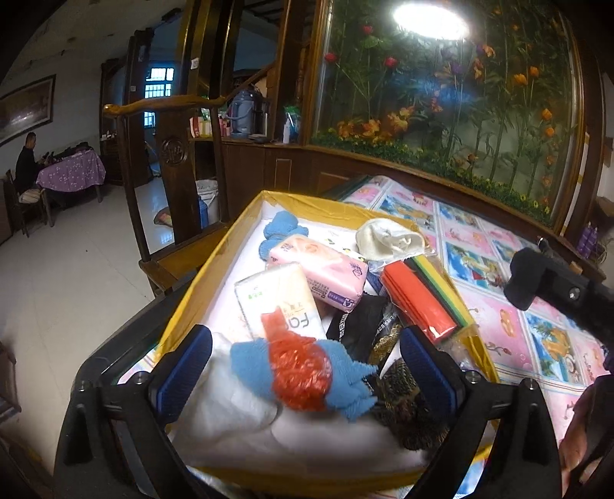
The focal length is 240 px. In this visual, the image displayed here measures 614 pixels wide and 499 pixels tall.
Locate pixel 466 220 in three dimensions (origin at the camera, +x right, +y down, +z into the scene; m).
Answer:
(0.447, -0.106, 0.546)

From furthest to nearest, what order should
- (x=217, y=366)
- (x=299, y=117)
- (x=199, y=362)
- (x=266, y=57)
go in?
1. (x=266, y=57)
2. (x=299, y=117)
3. (x=217, y=366)
4. (x=199, y=362)

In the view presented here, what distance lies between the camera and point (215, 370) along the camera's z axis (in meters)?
0.11

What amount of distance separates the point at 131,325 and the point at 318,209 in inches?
10.91

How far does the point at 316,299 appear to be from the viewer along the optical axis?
0.632 ft

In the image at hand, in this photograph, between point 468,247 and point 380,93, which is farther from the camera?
point 380,93

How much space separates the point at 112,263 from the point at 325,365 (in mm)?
1933

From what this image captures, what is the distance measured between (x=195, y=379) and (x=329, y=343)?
0.222 feet

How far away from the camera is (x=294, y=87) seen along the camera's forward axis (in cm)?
137.4

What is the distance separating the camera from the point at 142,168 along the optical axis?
2.68m

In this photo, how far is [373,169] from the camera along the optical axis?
4.270 ft

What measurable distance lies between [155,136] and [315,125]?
1120 millimetres

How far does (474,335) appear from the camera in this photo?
154mm

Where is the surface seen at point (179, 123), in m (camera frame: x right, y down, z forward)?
(-0.419, -0.444, 0.598)

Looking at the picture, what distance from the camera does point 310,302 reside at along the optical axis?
0.16m

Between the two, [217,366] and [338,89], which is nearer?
[217,366]

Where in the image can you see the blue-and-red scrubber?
(302,374)

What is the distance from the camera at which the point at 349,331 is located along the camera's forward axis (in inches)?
6.39
